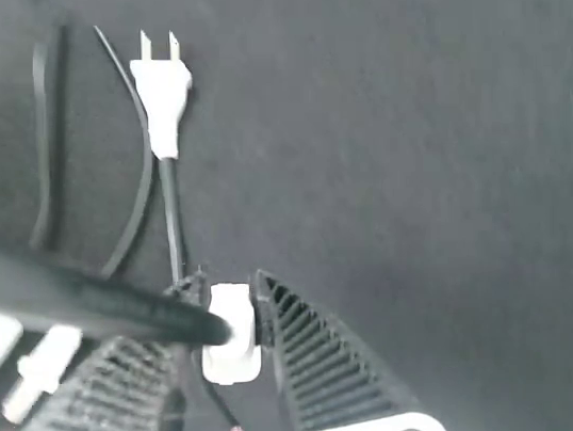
Q: Quick one: pixel column 66, row 410 nearer the lens than pixel column 219, row 209?
(A) Yes (B) No
A: (A)
Q: Not the pixel distance, the real one: how far is pixel column 258, row 82 from pixel column 219, row 209?
(A) 3.7 inches (B) 2.5 inches (C) 5.7 inches
A: (B)
Q: Quick one: depth of pixel column 119, row 139?
(A) 8.4 inches (B) 85.0 inches (C) 18.2 inches (D) 39.3 inches
A: (A)
Q: what is distance of pixel column 258, row 82 to the camera
(A) 17.6 inches (B) 8.8 inches (C) 4.4 inches
A: (B)
